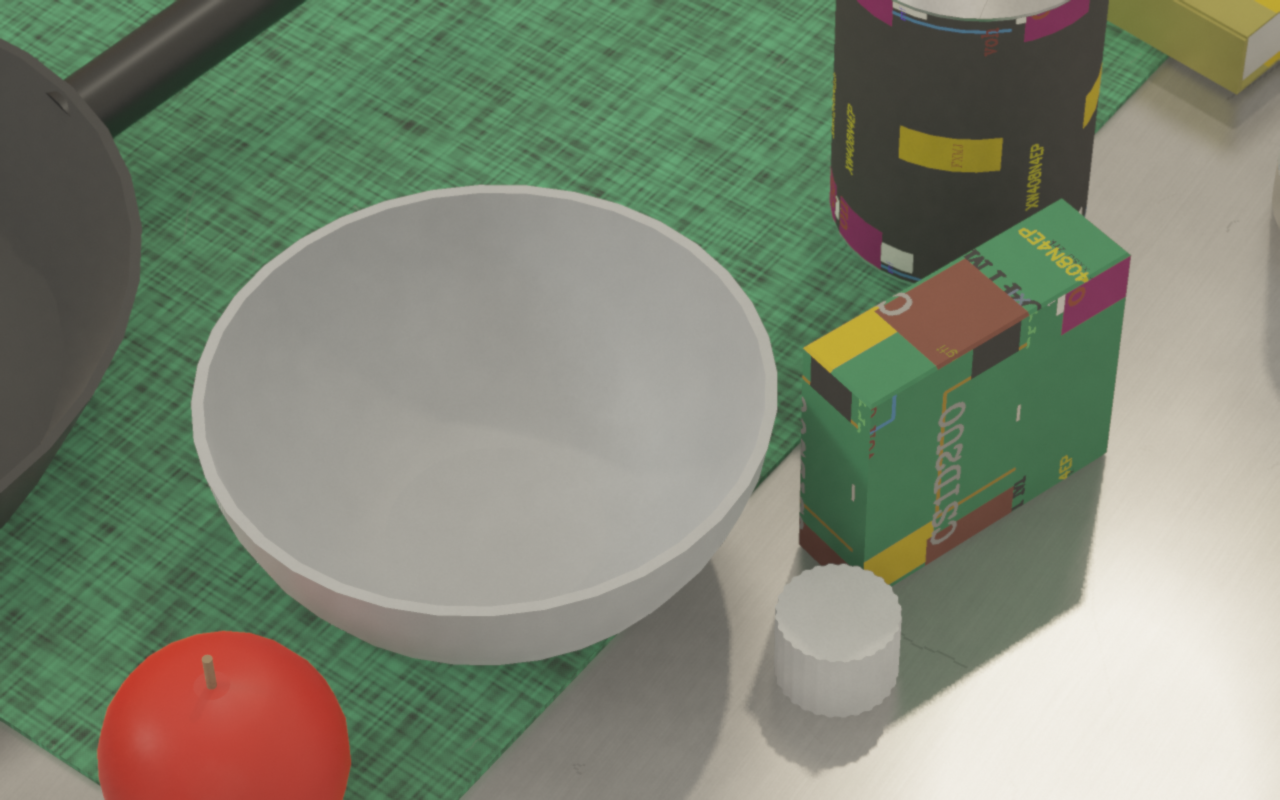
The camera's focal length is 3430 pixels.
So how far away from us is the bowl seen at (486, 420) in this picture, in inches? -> 36.8 inches
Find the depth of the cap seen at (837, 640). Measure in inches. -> 33.9 inches
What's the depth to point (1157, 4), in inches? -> 40.5 inches
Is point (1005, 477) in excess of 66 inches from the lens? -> No
